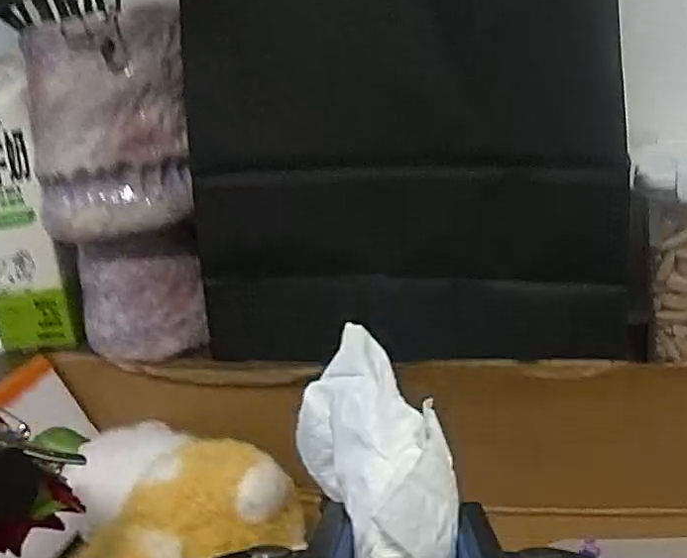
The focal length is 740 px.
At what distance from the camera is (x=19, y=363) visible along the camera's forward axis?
1.774 ft

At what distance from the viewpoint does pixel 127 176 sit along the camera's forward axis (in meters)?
0.458

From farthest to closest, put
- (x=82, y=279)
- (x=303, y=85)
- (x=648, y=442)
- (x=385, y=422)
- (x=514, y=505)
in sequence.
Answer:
(x=82, y=279) → (x=303, y=85) → (x=514, y=505) → (x=648, y=442) → (x=385, y=422)

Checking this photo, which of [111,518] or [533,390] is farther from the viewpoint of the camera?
[533,390]

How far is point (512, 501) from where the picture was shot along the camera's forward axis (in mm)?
297

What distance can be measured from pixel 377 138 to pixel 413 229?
5.5 centimetres

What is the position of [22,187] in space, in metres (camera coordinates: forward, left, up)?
(0.523, 0.245, 0.073)

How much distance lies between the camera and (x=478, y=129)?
1.244 ft

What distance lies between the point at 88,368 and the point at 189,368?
0.055 meters

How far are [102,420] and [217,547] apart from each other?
0.450 ft

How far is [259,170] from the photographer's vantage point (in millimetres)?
431

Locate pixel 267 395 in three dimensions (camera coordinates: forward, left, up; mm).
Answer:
(310, 33, -49)

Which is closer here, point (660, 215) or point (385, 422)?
point (385, 422)

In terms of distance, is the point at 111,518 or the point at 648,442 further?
the point at 648,442

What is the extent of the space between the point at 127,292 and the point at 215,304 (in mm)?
76

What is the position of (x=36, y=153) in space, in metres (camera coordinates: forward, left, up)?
(0.480, 0.215, 0.090)

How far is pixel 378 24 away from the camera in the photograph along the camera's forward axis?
383 mm

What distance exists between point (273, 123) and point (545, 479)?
0.250m

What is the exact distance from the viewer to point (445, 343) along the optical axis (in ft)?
1.369

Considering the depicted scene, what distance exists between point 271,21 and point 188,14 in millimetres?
54

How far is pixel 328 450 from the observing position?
5.79 inches

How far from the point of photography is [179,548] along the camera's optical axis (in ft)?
0.727

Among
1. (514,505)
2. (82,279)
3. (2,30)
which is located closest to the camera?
(514,505)
